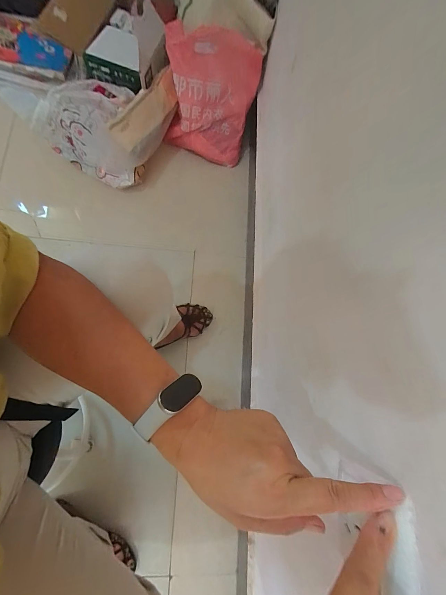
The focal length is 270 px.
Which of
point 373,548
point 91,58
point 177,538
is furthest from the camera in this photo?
point 91,58

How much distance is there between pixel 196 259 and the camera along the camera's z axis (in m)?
0.82

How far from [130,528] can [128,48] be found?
1174mm

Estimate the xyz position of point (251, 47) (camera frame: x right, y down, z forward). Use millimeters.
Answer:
(74, -635, 785)

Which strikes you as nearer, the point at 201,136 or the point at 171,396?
the point at 171,396

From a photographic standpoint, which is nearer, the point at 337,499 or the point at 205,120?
the point at 337,499

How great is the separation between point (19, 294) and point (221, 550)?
71.2 cm

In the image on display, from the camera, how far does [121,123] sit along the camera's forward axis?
727 mm

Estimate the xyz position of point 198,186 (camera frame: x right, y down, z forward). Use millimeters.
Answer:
(-79, -342, 908)

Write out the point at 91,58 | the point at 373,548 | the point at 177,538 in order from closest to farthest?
the point at 373,548 → the point at 177,538 → the point at 91,58

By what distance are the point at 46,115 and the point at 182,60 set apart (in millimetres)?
381

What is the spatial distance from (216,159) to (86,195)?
425 mm

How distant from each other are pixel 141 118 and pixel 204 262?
0.40 m

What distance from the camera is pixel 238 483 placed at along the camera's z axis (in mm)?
173

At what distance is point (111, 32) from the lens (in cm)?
72.4

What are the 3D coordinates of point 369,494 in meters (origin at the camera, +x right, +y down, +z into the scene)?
(0.096, 0.130, 0.164)

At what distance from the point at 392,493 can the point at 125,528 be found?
69.2 cm

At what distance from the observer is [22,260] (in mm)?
206

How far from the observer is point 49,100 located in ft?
2.26

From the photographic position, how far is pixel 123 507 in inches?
23.84

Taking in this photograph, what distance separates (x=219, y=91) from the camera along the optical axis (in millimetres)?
828

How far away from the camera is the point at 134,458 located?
25.16 inches

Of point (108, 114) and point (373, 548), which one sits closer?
point (373, 548)
